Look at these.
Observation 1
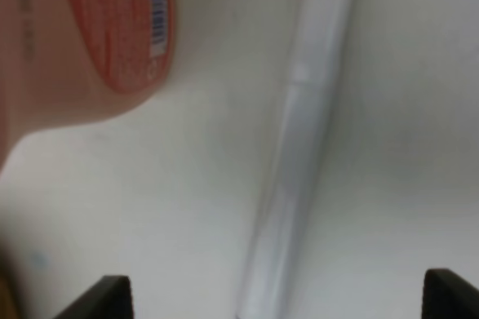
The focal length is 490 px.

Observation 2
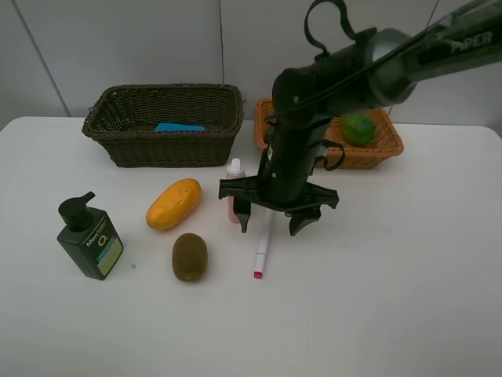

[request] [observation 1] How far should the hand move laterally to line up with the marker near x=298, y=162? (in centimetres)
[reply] right by 0.8 cm
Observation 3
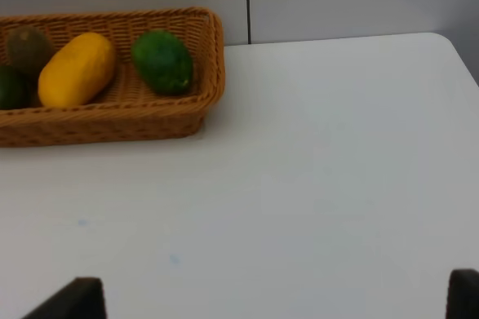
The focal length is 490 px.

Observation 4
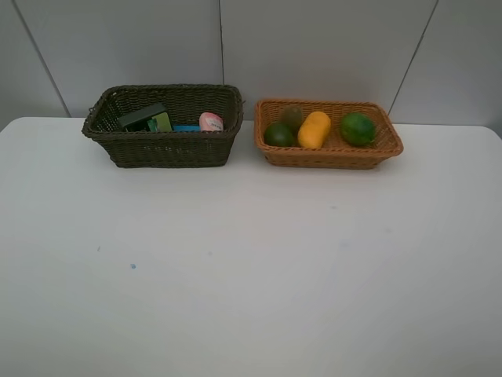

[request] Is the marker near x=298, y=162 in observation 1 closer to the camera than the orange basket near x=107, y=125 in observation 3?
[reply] yes
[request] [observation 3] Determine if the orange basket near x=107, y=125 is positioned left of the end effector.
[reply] yes
